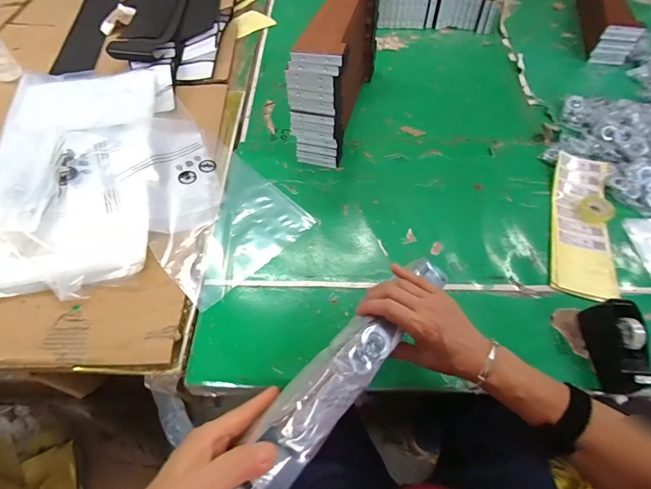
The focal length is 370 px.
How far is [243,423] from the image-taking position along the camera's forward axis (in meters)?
0.337

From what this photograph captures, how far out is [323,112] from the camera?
0.618m

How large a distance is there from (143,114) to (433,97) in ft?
2.023

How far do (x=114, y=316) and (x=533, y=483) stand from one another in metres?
0.634

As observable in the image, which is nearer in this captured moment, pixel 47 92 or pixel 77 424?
pixel 77 424

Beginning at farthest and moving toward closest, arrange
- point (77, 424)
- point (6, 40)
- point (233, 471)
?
point (6, 40), point (77, 424), point (233, 471)

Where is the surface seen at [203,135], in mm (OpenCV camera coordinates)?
(-249, -222, 748)

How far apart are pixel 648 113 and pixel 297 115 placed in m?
0.658

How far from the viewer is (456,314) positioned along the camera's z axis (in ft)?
1.415

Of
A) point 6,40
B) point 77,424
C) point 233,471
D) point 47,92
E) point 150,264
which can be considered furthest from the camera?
point 6,40

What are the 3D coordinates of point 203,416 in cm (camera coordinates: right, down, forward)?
(-33.3, 46.8, 100.7)

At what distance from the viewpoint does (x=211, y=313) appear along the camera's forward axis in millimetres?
557

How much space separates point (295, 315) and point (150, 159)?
16.04 inches

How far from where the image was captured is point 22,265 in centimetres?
55.8

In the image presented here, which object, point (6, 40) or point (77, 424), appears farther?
point (6, 40)

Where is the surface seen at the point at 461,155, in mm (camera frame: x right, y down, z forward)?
(253, -166, 695)

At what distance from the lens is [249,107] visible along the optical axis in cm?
81.0

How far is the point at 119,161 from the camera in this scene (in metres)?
0.671

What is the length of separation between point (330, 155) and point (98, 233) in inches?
16.32

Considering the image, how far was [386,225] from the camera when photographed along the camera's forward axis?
0.643 m

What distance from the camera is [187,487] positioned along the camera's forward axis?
270mm

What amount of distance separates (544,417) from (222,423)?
12.50 inches
